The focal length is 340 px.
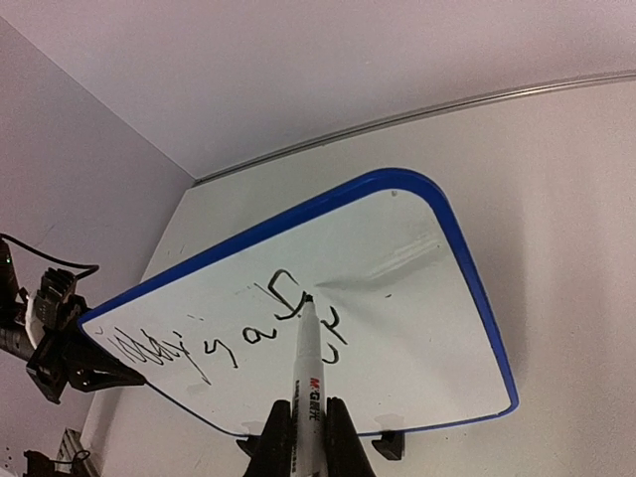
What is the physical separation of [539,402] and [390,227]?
21.1cm

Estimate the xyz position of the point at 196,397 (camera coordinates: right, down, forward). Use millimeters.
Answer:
(-102, 141, 274)

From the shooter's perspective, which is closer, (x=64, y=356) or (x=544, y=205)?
(x=64, y=356)

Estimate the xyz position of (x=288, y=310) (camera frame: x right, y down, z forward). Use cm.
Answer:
(-1.0, 3.3, 16.0)

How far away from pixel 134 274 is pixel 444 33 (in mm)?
824

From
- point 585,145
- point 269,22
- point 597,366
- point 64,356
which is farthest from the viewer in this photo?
point 269,22

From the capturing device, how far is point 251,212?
598 millimetres

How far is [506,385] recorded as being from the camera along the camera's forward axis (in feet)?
0.565

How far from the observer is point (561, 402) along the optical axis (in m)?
0.188

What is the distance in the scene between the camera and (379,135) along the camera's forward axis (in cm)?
49.1

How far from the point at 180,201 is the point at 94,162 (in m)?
0.252

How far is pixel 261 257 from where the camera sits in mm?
140

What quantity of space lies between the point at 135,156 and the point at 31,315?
26.98 inches

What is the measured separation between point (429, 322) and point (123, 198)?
2.719ft

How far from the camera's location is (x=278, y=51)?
0.482 m

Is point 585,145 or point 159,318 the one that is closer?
point 159,318

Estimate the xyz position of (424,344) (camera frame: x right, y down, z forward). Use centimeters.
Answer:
(5.7, 5.1, 15.8)

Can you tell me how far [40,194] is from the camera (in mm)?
609

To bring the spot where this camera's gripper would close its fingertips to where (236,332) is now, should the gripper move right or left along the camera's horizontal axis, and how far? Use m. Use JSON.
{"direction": "left", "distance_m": 0.044}

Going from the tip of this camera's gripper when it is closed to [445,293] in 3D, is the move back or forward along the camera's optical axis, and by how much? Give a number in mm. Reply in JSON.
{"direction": "forward", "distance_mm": 39}

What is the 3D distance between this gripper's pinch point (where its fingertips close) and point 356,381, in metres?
0.109

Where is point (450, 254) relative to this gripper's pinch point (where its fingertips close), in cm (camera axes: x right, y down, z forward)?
(5.0, -4.6, 2.6)

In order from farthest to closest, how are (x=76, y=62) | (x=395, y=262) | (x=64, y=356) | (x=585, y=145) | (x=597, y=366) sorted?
(x=76, y=62), (x=585, y=145), (x=64, y=356), (x=597, y=366), (x=395, y=262)

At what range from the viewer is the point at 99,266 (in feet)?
2.353

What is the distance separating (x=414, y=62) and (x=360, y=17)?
100 millimetres

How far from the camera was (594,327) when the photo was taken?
7.82 inches
